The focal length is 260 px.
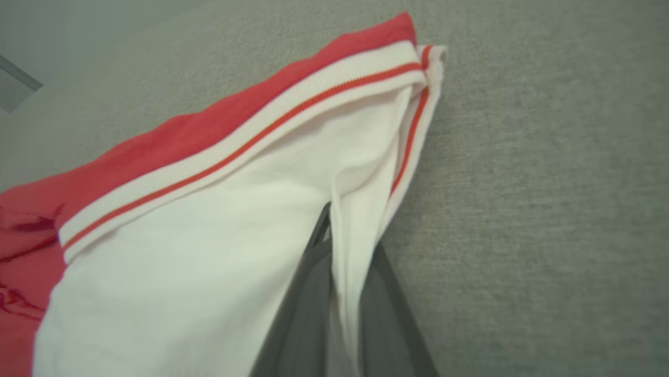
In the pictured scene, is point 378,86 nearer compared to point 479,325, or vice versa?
point 479,325

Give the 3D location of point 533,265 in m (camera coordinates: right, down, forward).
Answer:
(0.057, 0.022, 0.073)

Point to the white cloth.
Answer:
(345, 246)

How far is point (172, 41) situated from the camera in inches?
8.79

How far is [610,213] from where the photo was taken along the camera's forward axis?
0.072m

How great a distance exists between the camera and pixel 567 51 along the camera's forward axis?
0.100 metres

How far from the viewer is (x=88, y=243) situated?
11.9 centimetres

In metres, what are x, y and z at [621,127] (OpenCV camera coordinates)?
(0.095, -0.020, 0.081)

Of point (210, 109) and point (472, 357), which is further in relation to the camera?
point (210, 109)

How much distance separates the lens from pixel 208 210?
0.111 metres

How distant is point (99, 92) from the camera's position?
221 mm

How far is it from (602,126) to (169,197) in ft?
0.560

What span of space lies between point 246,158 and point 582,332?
0.403ft

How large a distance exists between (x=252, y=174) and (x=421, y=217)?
70mm

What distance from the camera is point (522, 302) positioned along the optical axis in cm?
7.0

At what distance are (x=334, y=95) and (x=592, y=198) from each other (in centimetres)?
8.9

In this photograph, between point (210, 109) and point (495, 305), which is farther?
point (210, 109)

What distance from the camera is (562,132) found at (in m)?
0.086
